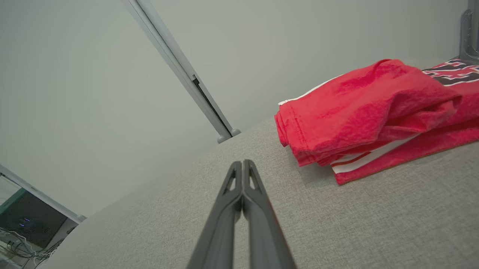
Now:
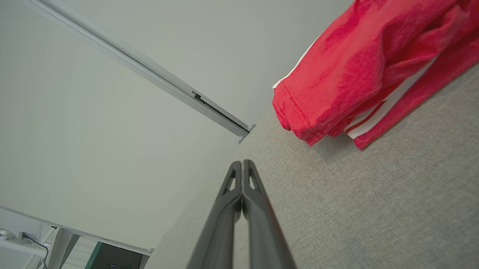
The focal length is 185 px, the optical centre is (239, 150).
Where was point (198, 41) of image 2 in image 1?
[218, 31]
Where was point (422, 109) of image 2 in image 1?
[396, 169]
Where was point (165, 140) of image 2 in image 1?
[145, 110]
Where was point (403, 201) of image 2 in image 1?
[362, 237]
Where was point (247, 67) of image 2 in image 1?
[253, 75]
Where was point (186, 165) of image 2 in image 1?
[156, 142]
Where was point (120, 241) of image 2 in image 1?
[50, 196]
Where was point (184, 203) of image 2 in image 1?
[137, 180]
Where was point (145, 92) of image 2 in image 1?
[144, 54]
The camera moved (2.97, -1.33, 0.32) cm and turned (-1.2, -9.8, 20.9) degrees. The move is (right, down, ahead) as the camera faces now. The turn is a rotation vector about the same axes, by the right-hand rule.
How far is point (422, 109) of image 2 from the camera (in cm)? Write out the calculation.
In image 1: (396, 169)
Lens distortion: too large to triangulate
Depth by eye ≈ 15.2 cm
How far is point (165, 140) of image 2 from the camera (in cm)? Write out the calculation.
In image 1: (145, 110)
Lens distortion: small
Without the rotation = (145, 110) rotated by (1.2, 9.8, -20.9) degrees = (173, 137)
Disparity in x = 173 − 165 = 8 px, too small to triangulate
Depth by eye ≈ 76.8 cm
